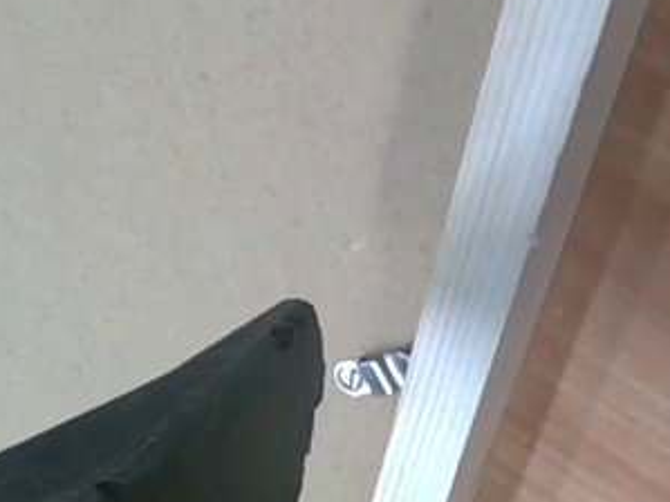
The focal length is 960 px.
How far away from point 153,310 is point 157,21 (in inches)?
2.64

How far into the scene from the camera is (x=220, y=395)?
109mm

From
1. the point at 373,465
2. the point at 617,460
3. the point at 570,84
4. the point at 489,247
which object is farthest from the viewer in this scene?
the point at 373,465

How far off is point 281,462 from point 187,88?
91mm

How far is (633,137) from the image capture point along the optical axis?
149 millimetres

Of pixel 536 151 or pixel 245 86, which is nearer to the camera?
pixel 536 151

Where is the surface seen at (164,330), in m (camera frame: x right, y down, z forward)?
(-0.036, 0.018, 0.228)

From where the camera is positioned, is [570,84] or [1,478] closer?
[1,478]

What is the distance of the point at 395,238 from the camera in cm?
18.1

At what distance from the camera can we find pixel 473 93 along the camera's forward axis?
0.156 m

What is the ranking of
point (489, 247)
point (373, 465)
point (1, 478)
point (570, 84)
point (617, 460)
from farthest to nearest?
point (373, 465) > point (617, 460) > point (489, 247) > point (570, 84) > point (1, 478)

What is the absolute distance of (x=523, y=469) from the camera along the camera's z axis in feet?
0.640

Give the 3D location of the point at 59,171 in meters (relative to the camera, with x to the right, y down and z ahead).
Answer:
(-0.059, -0.018, 0.228)

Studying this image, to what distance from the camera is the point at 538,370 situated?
0.181m

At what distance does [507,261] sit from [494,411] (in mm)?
39

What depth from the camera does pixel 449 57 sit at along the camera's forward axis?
0.156 metres

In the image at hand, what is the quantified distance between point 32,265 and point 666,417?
15.4cm

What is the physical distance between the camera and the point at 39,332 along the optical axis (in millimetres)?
257

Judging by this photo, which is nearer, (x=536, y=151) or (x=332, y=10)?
(x=536, y=151)

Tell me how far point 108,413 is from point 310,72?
87 millimetres

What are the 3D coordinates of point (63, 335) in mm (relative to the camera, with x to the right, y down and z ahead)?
(-63, 20, 251)

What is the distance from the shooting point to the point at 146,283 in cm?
22.5

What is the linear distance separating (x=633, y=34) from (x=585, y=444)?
8.3cm
